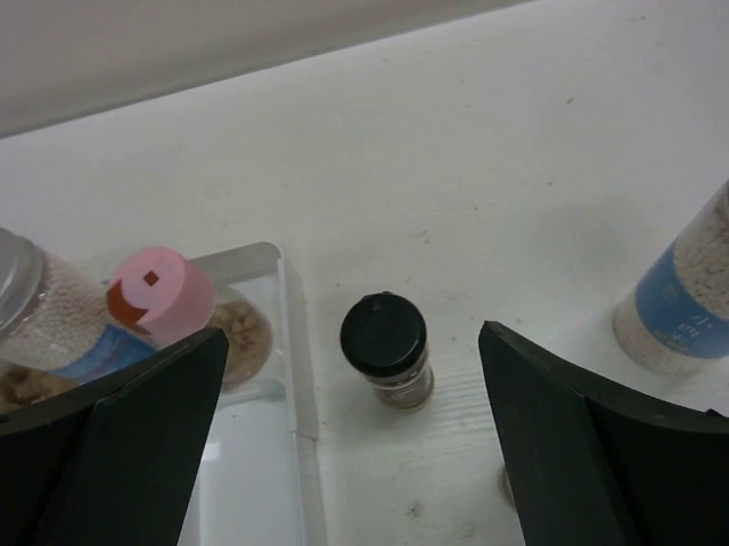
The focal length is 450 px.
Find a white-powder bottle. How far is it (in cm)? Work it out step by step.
Pixel: (59, 330)
Opposite edges: (30, 367), (84, 276)
Span in pixels = √((84 - 30)² + (367 - 276)²) = 106 px
Physical span ≈ 5.4 cm
Distance from the camera = focal length · physical span / span in pixels = 450 · 5.4 / 106 = 22.9 cm
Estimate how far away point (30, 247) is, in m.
0.215
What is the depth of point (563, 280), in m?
0.311
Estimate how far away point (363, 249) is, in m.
0.349
